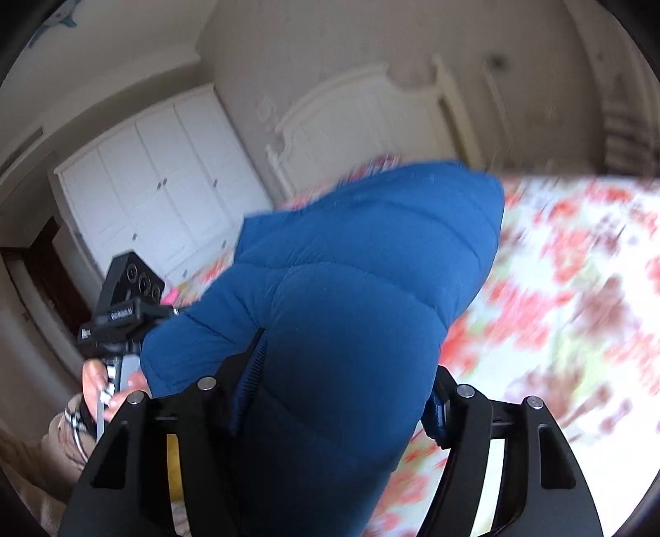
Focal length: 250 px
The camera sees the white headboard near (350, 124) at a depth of 1249 mm.
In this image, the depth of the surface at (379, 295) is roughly 91 mm.
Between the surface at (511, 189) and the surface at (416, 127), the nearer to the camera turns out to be the surface at (511, 189).
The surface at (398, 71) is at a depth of 904 mm.
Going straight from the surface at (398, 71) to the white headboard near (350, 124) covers 427 mm.
